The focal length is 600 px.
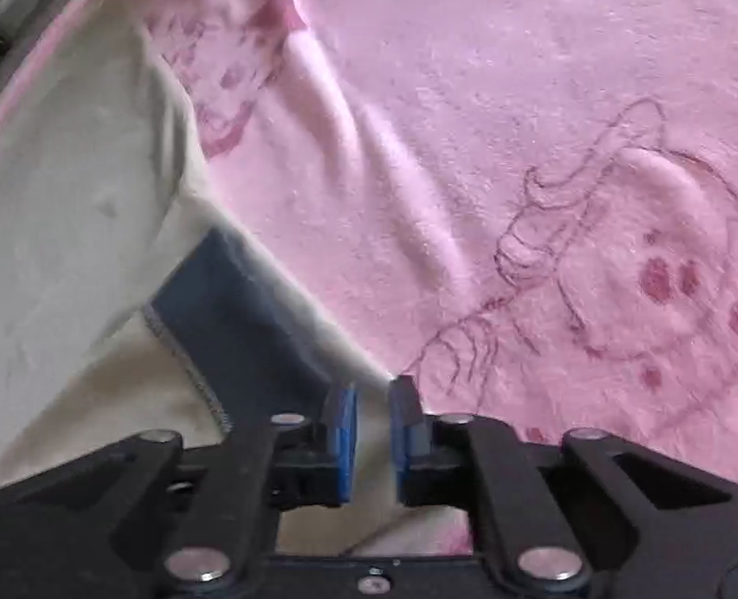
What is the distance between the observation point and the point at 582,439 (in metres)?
0.090

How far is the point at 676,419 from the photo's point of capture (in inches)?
4.99

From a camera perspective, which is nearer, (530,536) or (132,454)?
(530,536)

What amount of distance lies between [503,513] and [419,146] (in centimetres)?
14.5

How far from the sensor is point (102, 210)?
29.1 cm

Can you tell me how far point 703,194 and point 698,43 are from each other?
51mm

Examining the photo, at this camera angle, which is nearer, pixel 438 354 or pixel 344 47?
pixel 438 354

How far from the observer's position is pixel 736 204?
0.433 feet

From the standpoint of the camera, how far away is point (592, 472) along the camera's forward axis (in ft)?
0.258

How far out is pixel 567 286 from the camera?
15.2 cm

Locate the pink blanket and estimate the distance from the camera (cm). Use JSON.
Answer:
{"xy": [526, 80], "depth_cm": 17.7}

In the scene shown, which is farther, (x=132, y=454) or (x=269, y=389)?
(x=269, y=389)

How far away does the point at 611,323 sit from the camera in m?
0.143

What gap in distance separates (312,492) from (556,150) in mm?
120

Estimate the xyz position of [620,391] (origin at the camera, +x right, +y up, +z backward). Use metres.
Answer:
(0.061, -0.023, -0.137)

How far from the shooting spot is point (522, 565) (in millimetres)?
58

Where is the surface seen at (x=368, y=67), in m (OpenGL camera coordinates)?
(0.000, 0.088, -0.217)

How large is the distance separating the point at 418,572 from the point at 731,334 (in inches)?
4.16

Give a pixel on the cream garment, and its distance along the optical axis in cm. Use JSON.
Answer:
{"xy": [42, 217], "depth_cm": 33.5}
